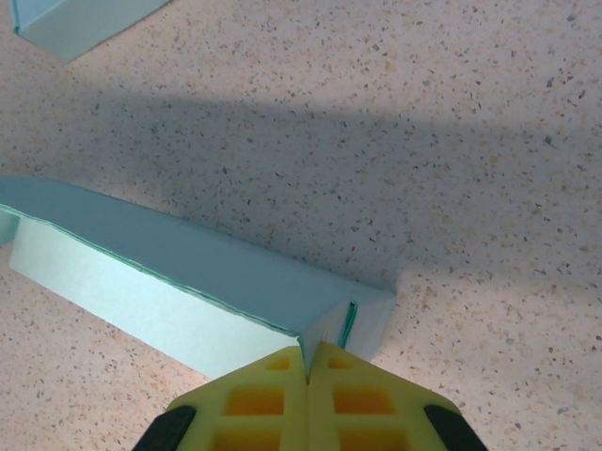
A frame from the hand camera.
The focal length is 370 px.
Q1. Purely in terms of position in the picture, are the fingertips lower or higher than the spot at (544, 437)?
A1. The fingertips are higher in the picture.

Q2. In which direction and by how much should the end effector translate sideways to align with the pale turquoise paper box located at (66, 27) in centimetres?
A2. 18 cm to the left.

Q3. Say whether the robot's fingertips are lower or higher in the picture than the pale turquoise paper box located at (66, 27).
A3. The robot's fingertips are lower in the picture.

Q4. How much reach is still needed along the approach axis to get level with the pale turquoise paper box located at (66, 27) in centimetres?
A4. Approximately 25 cm.

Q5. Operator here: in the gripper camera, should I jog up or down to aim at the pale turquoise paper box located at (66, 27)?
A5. Nudge it up.

